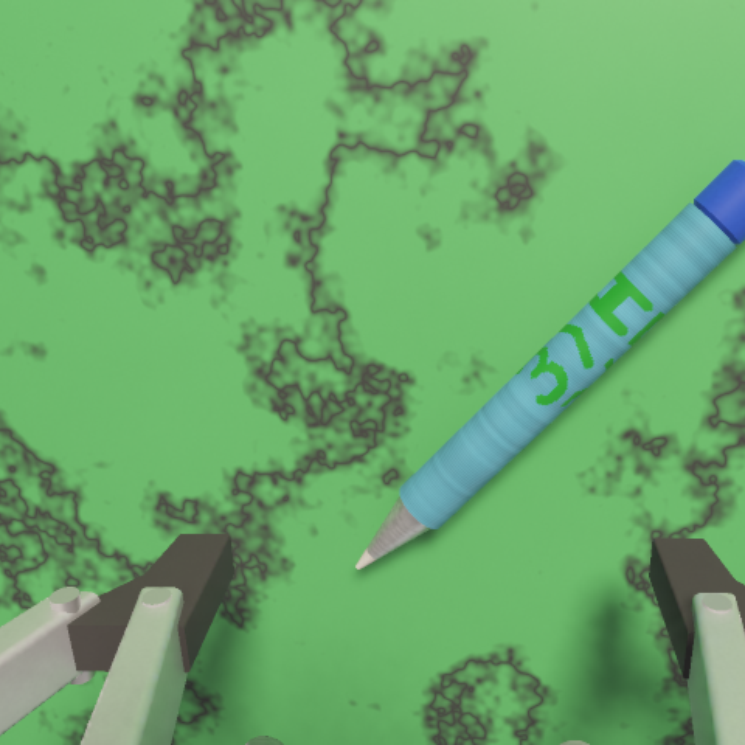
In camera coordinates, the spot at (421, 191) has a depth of 172 mm.
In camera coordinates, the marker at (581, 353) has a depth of 165 mm.
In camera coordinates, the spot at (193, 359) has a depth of 188 mm.
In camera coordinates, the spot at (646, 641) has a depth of 196 mm.
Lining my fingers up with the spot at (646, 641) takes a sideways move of 48 mm right.
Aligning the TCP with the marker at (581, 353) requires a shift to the right.
